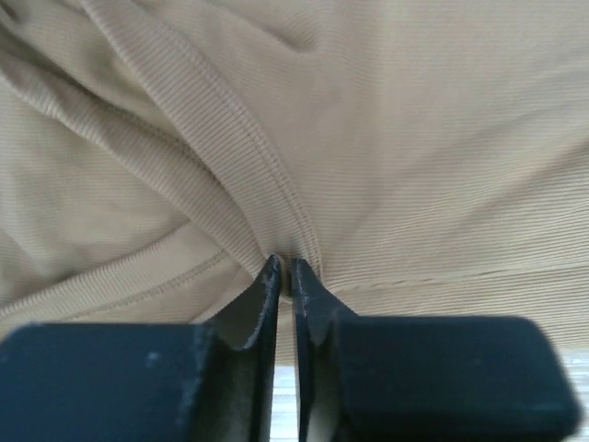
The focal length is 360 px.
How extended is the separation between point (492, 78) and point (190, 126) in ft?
0.376

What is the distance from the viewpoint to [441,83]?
136 mm

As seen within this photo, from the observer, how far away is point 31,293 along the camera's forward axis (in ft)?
0.533

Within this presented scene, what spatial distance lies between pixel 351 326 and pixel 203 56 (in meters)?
0.122

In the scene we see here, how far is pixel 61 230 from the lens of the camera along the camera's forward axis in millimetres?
153

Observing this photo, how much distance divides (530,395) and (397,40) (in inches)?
5.11

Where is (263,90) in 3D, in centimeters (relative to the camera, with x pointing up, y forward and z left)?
(4.9, 13.4, 1.2)

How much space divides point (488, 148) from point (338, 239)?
2.69 inches

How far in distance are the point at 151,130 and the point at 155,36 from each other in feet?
0.114

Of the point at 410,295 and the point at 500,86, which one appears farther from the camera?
the point at 410,295

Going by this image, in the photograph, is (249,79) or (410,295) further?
(410,295)

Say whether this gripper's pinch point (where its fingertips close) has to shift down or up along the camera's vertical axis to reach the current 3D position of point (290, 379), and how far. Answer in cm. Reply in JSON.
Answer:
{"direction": "down", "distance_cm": 5.8}

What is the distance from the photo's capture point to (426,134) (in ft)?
0.464

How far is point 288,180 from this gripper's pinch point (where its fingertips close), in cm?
3.7

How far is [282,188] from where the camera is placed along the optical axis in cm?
13.7

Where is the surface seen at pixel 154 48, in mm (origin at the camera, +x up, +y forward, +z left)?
(61, 125, 49)

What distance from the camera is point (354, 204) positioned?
146 mm

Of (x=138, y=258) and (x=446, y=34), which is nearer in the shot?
(x=446, y=34)

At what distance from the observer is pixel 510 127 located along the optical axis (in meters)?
0.138

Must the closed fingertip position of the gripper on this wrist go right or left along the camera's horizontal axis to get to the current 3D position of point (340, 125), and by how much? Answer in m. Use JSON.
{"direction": "right", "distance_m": 0.021}

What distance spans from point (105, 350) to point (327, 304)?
0.227 ft

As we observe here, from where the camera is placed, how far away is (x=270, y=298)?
4.02 inches

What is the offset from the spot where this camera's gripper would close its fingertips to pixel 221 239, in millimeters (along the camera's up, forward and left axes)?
(11, 0, 27)

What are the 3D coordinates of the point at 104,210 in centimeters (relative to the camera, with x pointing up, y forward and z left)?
(0.5, 15.2, 8.1)

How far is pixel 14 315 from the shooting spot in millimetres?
161
